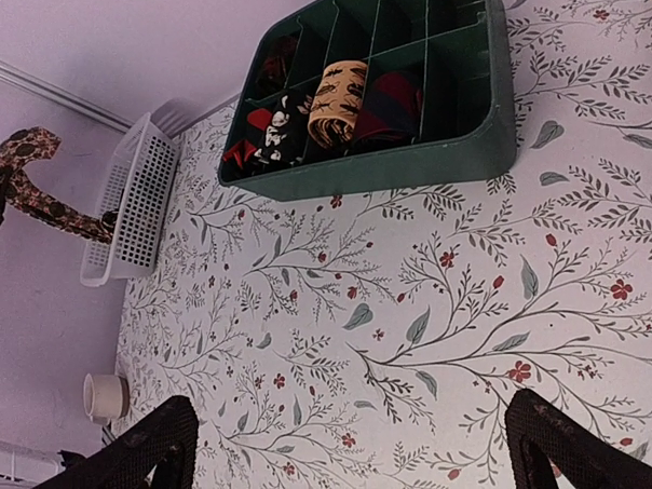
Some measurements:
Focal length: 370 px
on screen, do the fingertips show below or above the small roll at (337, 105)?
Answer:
below
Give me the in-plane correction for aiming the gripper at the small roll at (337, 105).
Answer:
0.8cm left; 5.3cm up
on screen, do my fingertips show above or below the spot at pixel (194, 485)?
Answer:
above
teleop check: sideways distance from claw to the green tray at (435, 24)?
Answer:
8.0cm right
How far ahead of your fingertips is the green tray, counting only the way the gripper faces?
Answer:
27.9cm
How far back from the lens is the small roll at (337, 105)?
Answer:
29.8cm
